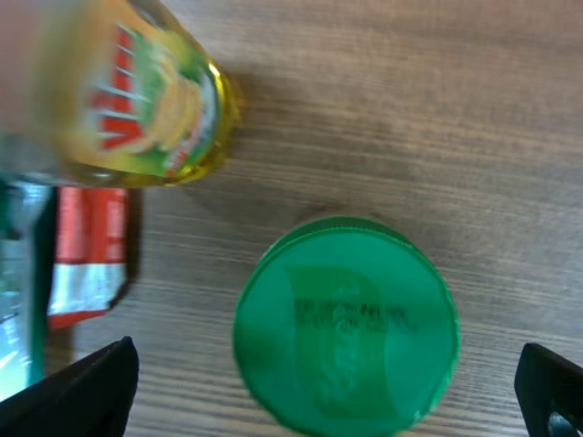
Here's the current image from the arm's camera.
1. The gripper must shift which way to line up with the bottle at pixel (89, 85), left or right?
Left.
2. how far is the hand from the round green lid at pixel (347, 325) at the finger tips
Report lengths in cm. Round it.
2cm.
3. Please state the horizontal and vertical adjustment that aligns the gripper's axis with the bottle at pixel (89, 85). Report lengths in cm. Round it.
Left 5cm, up 6cm.
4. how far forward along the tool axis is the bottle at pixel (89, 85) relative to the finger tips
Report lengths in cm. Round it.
2cm.
